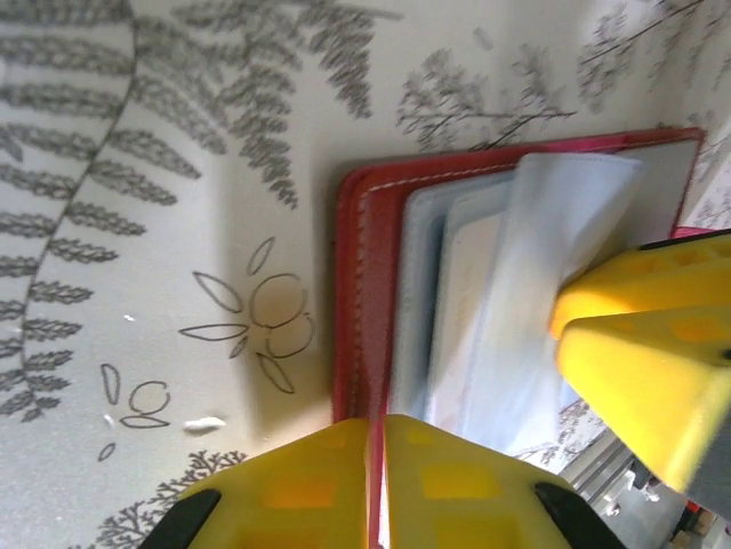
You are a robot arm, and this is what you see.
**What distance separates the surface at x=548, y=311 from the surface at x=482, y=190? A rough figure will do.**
Approximately 6 cm

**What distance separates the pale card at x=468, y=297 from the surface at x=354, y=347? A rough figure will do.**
Approximately 3 cm

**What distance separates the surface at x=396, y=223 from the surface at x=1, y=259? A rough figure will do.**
Approximately 6 cm

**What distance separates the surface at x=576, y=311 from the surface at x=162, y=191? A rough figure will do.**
Approximately 12 cm

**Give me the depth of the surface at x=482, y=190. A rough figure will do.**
Approximately 9 cm

